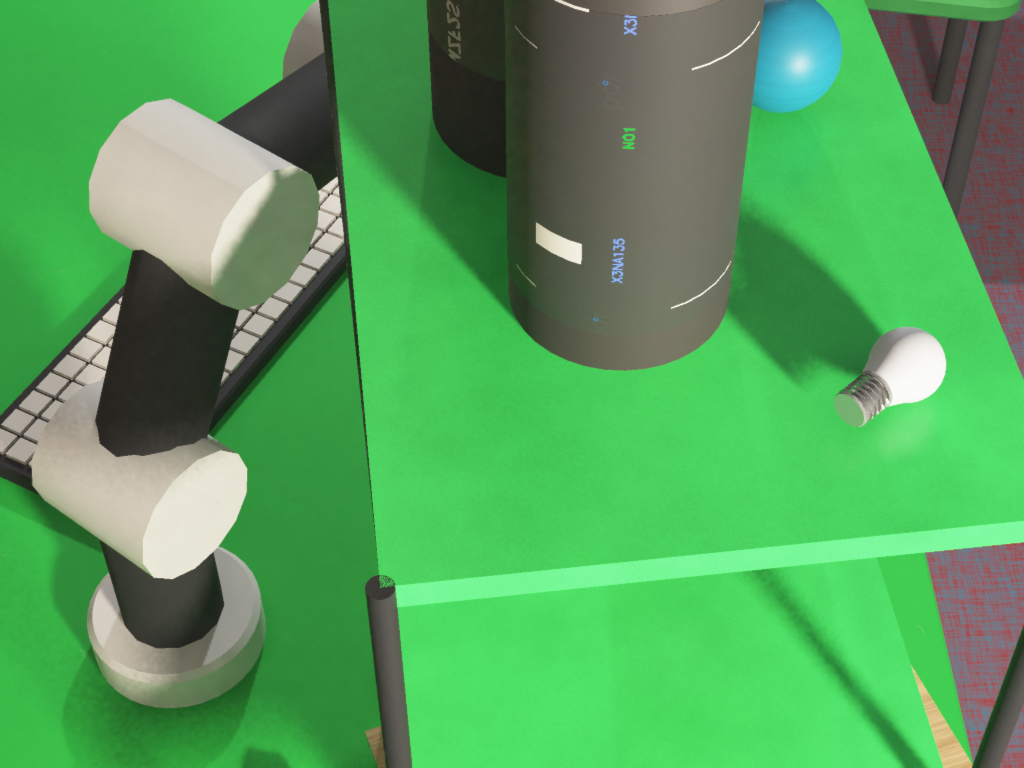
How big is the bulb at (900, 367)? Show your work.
Physical span ≈ 3.4 cm
Opposite edges: (835, 396), (942, 349)
Span in pixels = √((942 − 835)² + (396 − 349)²) = 117 px
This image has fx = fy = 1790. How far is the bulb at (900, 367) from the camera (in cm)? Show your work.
Distance = focal length × physical span / span in pixels = 1790 × 3.4 / 117 = 52.0 cm
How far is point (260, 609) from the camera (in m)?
1.10
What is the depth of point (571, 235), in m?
0.49
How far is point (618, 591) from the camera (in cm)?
69.5
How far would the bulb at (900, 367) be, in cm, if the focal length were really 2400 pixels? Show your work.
Distance = focal length × physical span / span in pixels = 2400 × 3.4 / 117 = 69.7 cm
